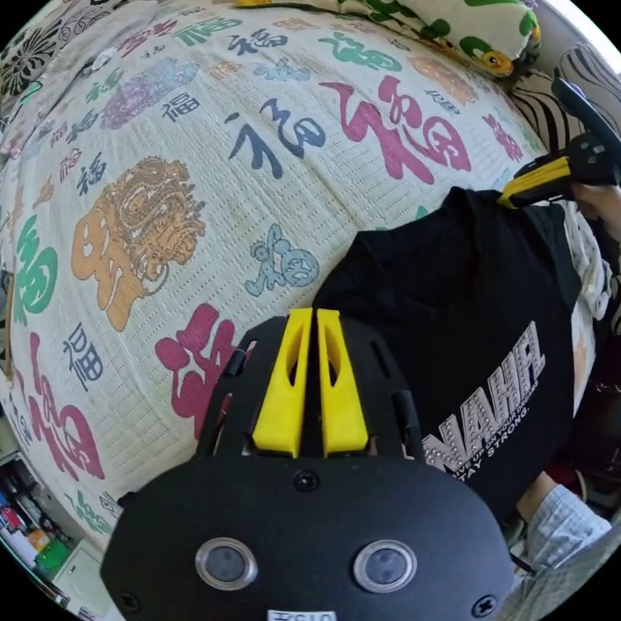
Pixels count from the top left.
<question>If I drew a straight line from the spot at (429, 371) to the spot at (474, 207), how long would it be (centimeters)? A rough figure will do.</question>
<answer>28 cm</answer>
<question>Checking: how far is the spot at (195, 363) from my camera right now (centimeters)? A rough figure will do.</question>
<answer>26 cm</answer>
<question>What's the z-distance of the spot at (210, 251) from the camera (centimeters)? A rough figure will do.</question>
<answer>26 cm</answer>
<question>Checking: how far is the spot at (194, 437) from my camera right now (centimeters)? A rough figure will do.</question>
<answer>24 cm</answer>
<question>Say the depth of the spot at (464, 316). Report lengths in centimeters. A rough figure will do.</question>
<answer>29 cm</answer>
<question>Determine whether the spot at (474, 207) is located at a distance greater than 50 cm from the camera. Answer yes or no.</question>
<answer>no</answer>
